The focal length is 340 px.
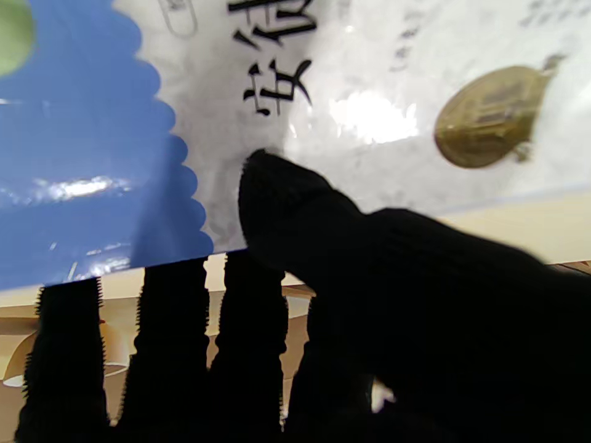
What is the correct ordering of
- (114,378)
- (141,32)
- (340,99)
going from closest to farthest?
(141,32) < (340,99) < (114,378)

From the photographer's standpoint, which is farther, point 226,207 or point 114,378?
point 114,378

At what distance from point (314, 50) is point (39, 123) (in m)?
0.07

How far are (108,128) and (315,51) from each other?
0.06 metres

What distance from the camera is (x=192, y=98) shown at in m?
0.09

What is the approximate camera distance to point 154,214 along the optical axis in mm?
96

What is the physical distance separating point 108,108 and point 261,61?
0.04m

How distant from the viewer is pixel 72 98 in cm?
7.6

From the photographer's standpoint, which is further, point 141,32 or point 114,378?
point 114,378

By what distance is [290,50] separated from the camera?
0.289 feet

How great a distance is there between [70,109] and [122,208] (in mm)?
29

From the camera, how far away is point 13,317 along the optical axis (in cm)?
32.6

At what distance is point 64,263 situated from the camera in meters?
0.09

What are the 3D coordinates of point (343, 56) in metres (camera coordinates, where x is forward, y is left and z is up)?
(0.094, -0.013, 0.045)

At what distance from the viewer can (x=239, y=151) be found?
10.1 centimetres

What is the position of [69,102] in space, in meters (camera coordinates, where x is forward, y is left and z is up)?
(0.076, 0.055, 0.029)

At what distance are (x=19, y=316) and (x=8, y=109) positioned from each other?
0.37 m

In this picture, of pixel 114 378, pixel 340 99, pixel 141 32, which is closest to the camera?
pixel 141 32

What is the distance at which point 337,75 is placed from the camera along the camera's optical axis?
9.8 cm

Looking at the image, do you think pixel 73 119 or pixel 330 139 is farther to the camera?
pixel 330 139

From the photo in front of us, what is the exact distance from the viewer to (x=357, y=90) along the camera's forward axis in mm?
103

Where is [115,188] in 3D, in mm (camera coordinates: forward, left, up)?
(91, 52, 9)
